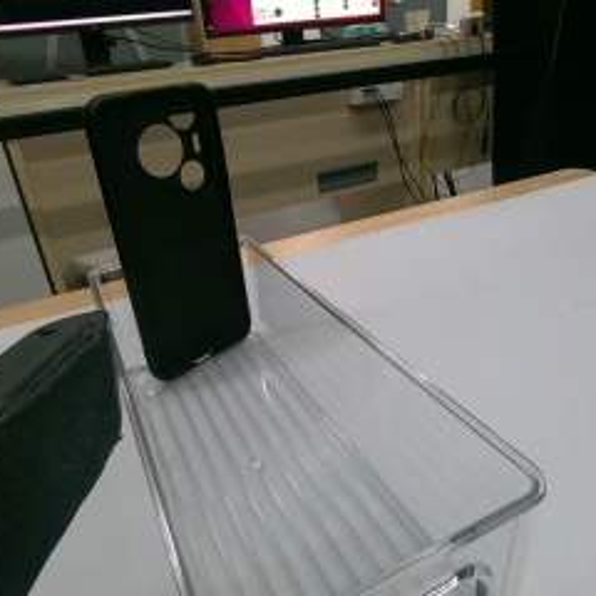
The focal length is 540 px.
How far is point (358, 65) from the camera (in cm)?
149.8
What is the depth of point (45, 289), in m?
1.389
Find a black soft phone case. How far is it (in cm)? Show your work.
Pixel: (177, 108)
Edges: (143, 90), (211, 352)
Size in pixels = √((211 − 143)² + (352 − 90)²) = 271 px
True size ≈ 16.1 cm
Depth = focal length × true size / size in pixels = 540 × 16.1 / 271 = 32.1 cm
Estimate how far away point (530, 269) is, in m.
0.440
